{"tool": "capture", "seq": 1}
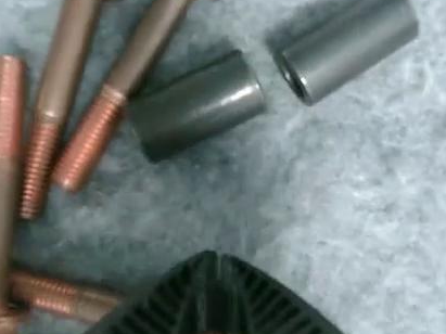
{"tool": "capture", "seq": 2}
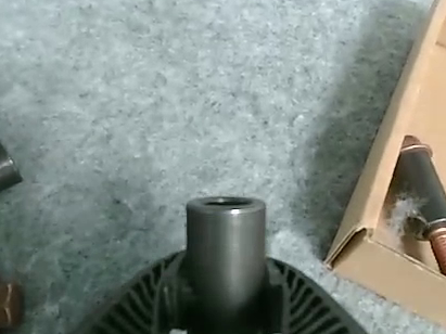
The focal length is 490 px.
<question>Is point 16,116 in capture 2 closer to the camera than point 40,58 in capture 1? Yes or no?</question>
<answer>No.</answer>
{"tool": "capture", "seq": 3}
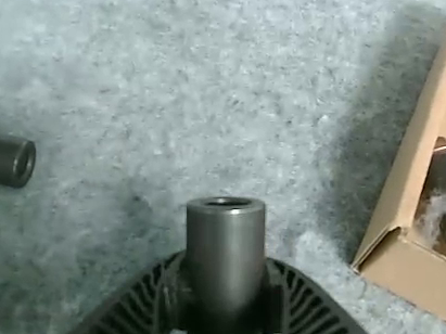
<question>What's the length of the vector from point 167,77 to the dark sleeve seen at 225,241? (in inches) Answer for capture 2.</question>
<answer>5.2in.</answer>
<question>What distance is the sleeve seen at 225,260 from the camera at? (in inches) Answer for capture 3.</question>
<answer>4.2in.</answer>
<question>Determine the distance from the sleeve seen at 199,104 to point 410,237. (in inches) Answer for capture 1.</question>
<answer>2.5in.</answer>
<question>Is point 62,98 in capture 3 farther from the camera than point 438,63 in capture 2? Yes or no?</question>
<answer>No.</answer>
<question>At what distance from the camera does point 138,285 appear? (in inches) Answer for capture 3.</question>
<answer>4.4in.</answer>
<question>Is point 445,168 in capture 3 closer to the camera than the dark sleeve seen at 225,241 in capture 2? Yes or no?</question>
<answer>No.</answer>
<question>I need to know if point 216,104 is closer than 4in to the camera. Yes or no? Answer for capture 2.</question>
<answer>No.</answer>
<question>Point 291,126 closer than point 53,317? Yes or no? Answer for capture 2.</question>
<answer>No.</answer>
